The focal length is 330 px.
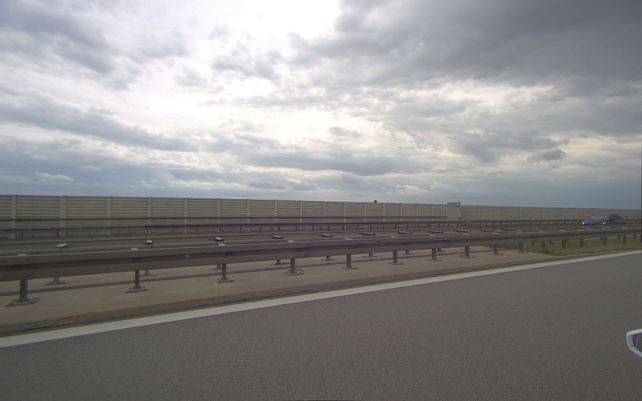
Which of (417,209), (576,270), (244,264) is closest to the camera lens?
(244,264)

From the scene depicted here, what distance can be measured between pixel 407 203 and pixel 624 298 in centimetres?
2505

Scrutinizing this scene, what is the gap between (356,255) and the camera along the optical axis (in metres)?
8.34

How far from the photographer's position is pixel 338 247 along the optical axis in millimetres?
6581

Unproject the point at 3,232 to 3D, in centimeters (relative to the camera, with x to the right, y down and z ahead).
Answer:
(-1582, 138, 1628)

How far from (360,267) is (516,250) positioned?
18.3ft

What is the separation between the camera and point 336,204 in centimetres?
2626

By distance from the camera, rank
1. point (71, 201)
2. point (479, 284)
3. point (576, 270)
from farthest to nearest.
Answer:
point (71, 201)
point (576, 270)
point (479, 284)

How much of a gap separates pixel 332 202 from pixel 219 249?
2072cm

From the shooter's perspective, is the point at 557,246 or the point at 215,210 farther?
the point at 215,210

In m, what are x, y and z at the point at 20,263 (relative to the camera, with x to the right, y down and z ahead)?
(-3.92, 0.76, 4.26)

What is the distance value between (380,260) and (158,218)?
16.6 metres

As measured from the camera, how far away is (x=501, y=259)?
333 inches

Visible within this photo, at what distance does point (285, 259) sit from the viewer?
24.8 ft

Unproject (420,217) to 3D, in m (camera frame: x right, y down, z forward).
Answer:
(8.60, 1.21, 29.14)

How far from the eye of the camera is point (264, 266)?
21.8 feet

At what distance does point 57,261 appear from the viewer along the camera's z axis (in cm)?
440

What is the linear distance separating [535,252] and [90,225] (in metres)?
19.7

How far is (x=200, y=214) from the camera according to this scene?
68.9 feet

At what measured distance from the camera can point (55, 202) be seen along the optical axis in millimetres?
17295

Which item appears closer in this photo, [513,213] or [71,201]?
[71,201]

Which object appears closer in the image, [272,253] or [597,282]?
[272,253]

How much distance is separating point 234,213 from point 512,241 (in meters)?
16.4
